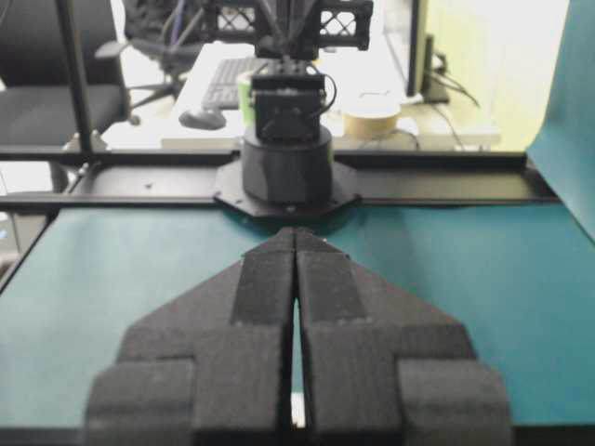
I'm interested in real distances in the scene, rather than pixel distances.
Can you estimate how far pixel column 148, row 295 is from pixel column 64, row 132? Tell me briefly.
Looks like 45.3 in.
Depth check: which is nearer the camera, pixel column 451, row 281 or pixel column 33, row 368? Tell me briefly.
The nearer one is pixel column 33, row 368.
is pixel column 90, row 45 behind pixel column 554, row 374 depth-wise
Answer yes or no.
yes
